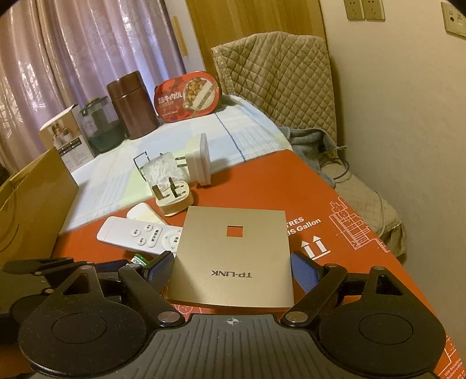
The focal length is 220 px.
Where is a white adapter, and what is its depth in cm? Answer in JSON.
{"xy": [177, 198], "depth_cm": 28.8}
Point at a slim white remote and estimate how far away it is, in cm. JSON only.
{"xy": [130, 234], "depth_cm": 22.6}
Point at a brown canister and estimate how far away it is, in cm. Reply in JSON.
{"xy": [128, 94], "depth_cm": 51.6}
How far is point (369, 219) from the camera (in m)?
0.578
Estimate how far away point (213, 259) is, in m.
0.140
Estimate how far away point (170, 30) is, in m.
1.050
